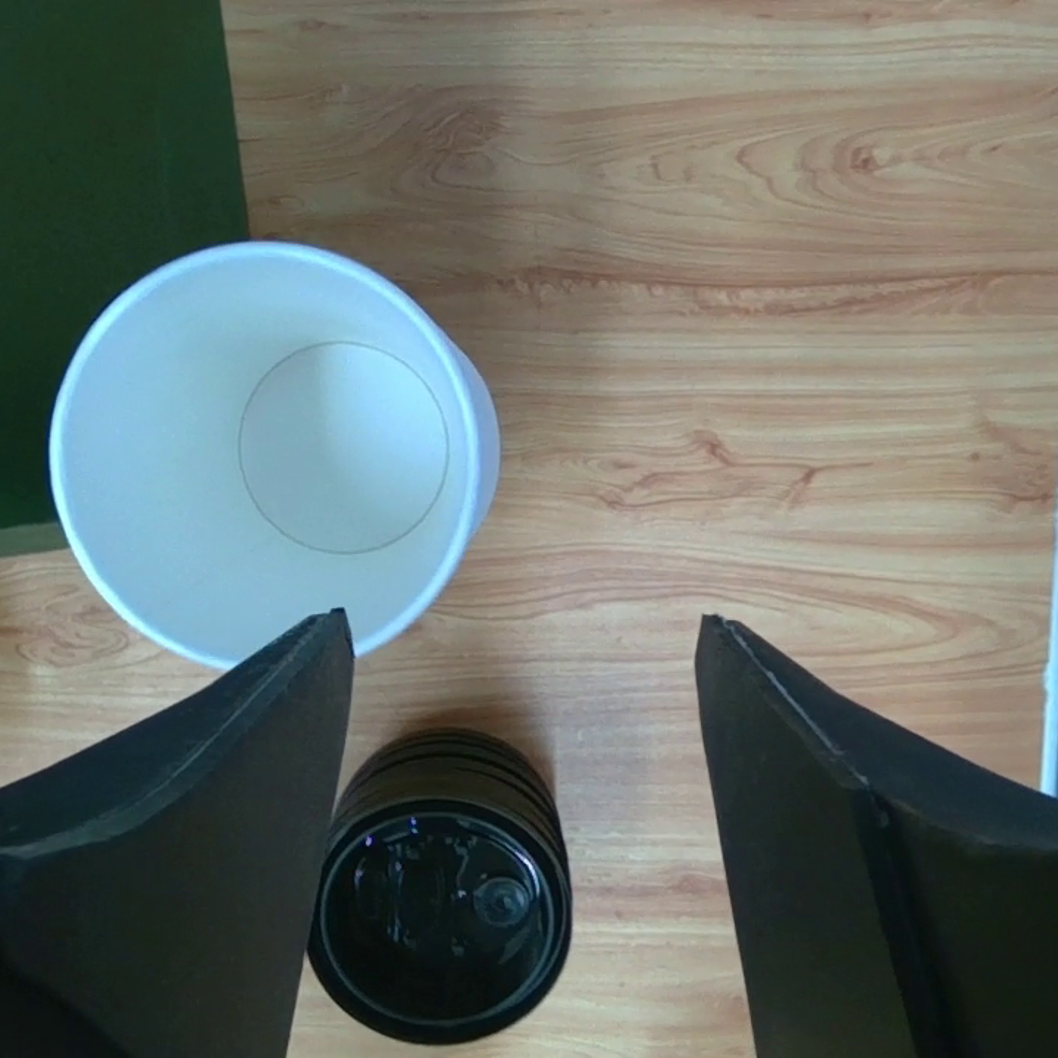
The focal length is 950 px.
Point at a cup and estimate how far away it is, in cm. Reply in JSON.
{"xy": [272, 445], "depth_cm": 27.8}
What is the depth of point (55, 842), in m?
0.061
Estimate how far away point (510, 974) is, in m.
0.327
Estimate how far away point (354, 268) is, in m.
0.204
